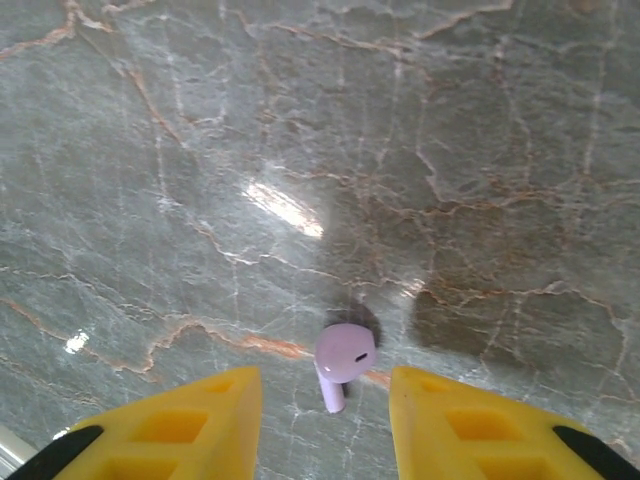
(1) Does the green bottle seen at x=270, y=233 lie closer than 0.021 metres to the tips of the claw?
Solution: I can't spot any green bottle.
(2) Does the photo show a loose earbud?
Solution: Yes.
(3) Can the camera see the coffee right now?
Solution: No.
